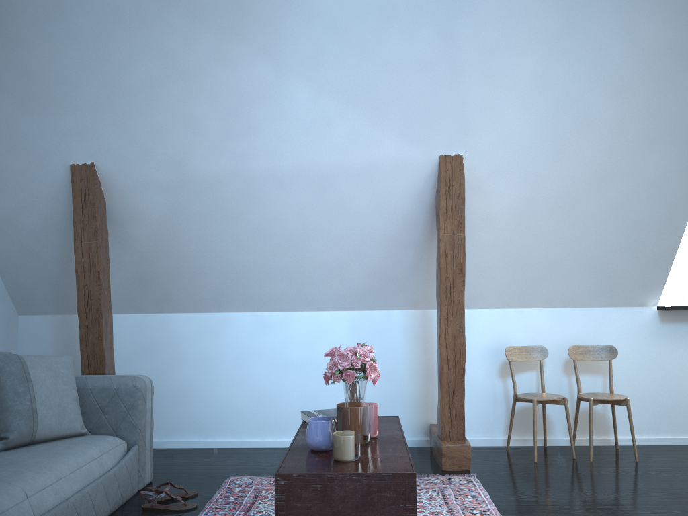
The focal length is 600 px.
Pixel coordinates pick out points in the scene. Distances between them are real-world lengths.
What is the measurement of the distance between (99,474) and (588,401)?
2866 millimetres

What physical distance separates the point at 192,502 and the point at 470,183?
237cm

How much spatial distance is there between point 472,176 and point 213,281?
6.15 ft

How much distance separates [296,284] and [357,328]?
0.55 m

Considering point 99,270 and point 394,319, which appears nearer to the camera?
point 99,270

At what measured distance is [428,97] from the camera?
3319 mm

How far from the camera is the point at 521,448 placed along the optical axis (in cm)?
407

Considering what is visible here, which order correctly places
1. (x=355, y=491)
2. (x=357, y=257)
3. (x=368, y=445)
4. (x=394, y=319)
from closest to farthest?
(x=355, y=491), (x=368, y=445), (x=357, y=257), (x=394, y=319)

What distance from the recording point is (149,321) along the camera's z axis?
4300 mm

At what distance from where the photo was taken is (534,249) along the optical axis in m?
3.91

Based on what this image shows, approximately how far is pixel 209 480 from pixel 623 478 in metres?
2.34

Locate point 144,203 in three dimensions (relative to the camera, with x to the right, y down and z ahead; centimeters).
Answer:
(-126, -34, 376)

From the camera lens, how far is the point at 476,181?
3.62 m

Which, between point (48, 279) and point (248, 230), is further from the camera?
point (48, 279)

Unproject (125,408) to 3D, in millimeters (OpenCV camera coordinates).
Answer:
(-1184, 817, 3227)

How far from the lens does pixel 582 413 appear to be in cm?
414

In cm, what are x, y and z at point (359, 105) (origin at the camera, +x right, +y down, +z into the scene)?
(8, -86, 335)

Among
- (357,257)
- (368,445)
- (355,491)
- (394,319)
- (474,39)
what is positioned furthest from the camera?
(394,319)

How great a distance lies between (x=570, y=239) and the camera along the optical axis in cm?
386

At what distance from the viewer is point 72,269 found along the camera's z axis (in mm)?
4079

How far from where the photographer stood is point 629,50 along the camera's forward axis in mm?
3149

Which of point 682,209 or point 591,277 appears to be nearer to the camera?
point 682,209

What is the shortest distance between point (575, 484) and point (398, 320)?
5.06ft
